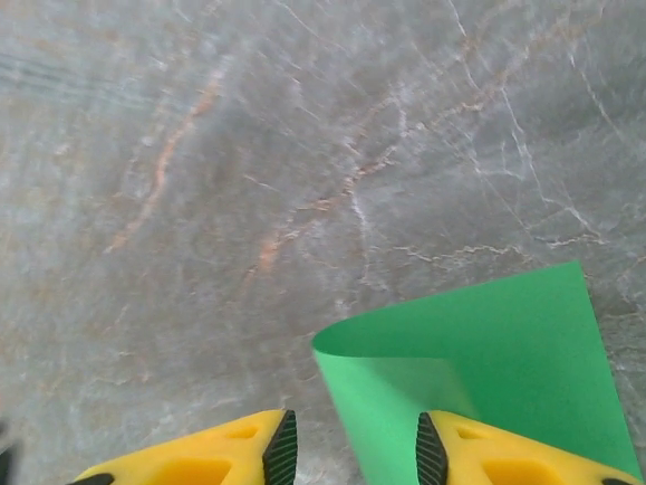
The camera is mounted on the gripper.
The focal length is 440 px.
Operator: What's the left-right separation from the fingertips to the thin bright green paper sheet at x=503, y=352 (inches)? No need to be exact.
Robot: 2 inches right
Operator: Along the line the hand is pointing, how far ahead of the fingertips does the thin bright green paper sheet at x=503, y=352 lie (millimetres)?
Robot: 49 millimetres
